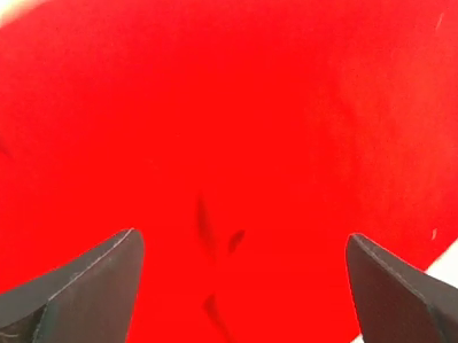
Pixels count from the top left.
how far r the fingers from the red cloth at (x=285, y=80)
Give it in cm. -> 19.2
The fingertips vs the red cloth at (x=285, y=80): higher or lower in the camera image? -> lower
